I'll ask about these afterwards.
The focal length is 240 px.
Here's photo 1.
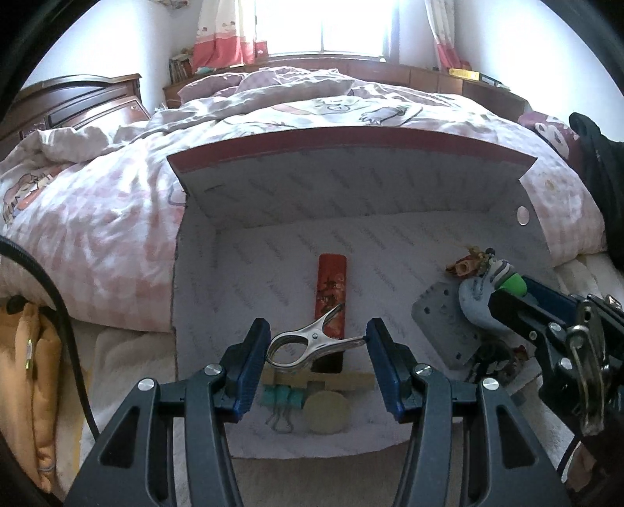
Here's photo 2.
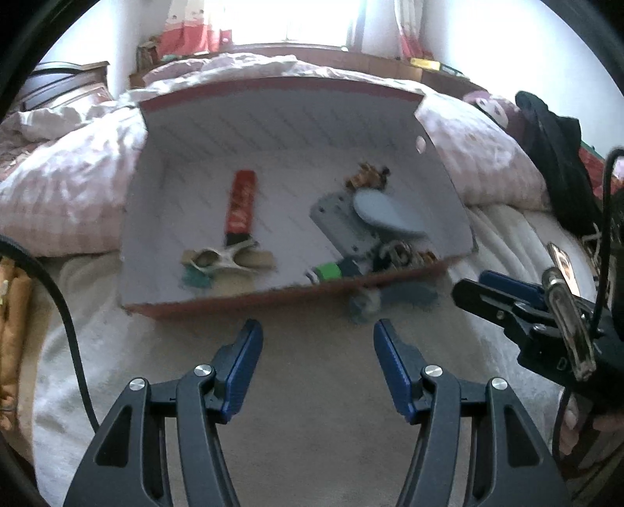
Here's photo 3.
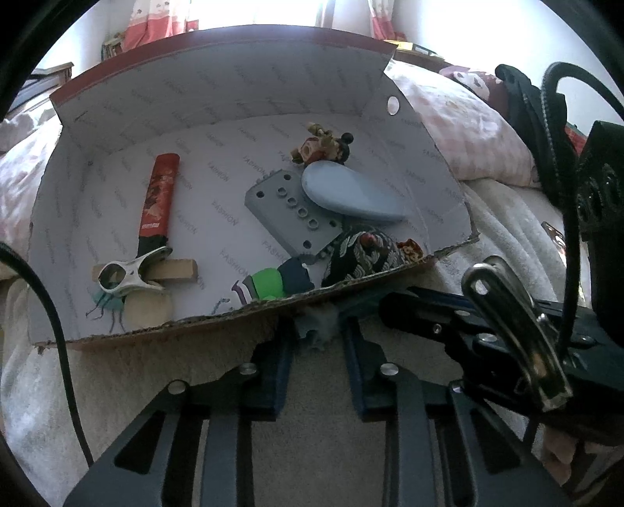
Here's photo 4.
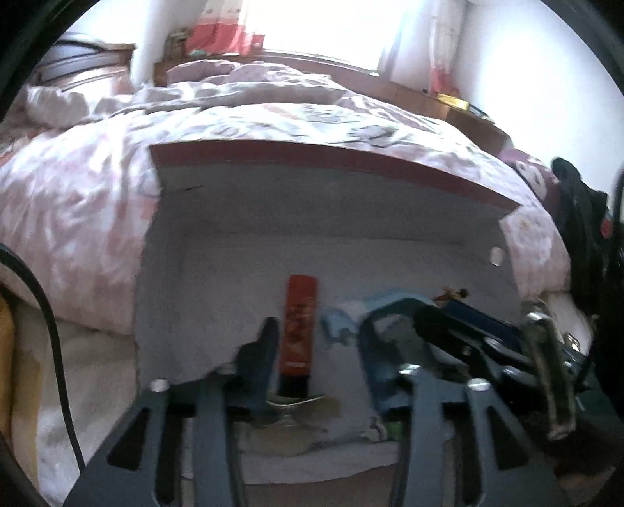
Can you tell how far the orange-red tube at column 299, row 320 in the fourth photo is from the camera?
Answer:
The z-distance from the camera to the orange-red tube at column 299, row 320 in the fourth photo is 15.0 cm.
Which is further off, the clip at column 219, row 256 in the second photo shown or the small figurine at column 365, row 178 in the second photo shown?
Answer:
Looking at the clip at column 219, row 256 in the second photo shown and the small figurine at column 365, row 178 in the second photo shown, the one further back is the small figurine.
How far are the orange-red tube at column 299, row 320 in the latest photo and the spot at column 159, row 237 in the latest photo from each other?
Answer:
A string stretched from the orange-red tube at column 299, row 320 in the latest photo to the spot at column 159, row 237 in the latest photo would measure 10.1 cm.
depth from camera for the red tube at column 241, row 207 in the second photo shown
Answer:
Seen from the camera, the red tube at column 241, row 207 in the second photo shown lies at a depth of 19.0 cm.
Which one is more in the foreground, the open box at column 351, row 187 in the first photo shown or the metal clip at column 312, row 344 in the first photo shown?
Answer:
In the depth comparison of the open box at column 351, row 187 in the first photo shown and the metal clip at column 312, row 344 in the first photo shown, the closer one is the metal clip.
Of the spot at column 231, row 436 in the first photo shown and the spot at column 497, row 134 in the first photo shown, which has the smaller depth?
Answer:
In the depth comparison of the spot at column 231, row 436 in the first photo shown and the spot at column 497, row 134 in the first photo shown, the closer one is the spot at column 231, row 436 in the first photo shown.
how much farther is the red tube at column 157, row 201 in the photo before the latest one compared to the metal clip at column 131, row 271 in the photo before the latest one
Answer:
Along the viewing axis, the red tube at column 157, row 201 in the photo before the latest one lies beyond the metal clip at column 131, row 271 in the photo before the latest one by 2.6 cm.
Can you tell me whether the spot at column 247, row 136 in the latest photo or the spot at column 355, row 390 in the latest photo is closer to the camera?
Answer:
Looking at the spot at column 247, row 136 in the latest photo and the spot at column 355, row 390 in the latest photo, what sits nearer the lens is the spot at column 355, row 390 in the latest photo.
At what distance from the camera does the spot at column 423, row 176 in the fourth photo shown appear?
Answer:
The spot at column 423, row 176 in the fourth photo shown lies at roughly 12.9 cm from the camera.
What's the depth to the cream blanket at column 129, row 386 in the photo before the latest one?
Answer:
The range from the camera to the cream blanket at column 129, row 386 in the photo before the latest one is 8.8 cm.
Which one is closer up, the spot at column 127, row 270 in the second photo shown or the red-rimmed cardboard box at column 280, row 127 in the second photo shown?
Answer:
In the depth comparison of the spot at column 127, row 270 in the second photo shown and the red-rimmed cardboard box at column 280, row 127 in the second photo shown, the closer one is the spot at column 127, row 270 in the second photo shown.
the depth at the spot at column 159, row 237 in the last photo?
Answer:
Looking through the camera, the spot at column 159, row 237 in the last photo is about 11.8 cm away.
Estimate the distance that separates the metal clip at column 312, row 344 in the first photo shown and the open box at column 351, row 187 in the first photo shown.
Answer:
Between the metal clip at column 312, row 344 in the first photo shown and the open box at column 351, row 187 in the first photo shown, the distance is 10.9 cm.
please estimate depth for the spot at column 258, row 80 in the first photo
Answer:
The spot at column 258, row 80 in the first photo appears at a camera distance of 65.4 cm.
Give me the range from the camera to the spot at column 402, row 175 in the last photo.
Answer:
The spot at column 402, row 175 in the last photo appears at a camera distance of 12.9 cm.
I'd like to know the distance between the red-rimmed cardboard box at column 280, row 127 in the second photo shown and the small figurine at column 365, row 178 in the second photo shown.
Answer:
distance from the red-rimmed cardboard box at column 280, row 127 in the second photo shown to the small figurine at column 365, row 178 in the second photo shown is roughly 10.0 cm
